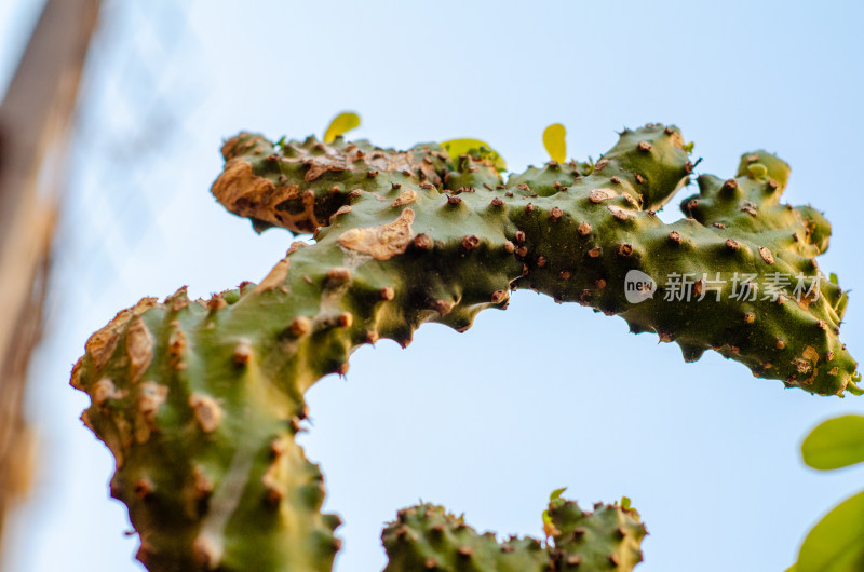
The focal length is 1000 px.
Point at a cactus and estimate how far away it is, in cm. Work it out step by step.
Location: (407, 275)
Edge pixels: (83, 416), (812, 210)
Apparent size = sqrt((812 - 83)^2 + (416 - 210)^2) = 758 px
True size ≈ 30.0 cm
Distance = focal length * true size / apparent size = 1000 * 30.0 / 758 = 39.6 cm
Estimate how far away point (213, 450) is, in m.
0.323
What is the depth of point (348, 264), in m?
0.374
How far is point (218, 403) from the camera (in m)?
0.332
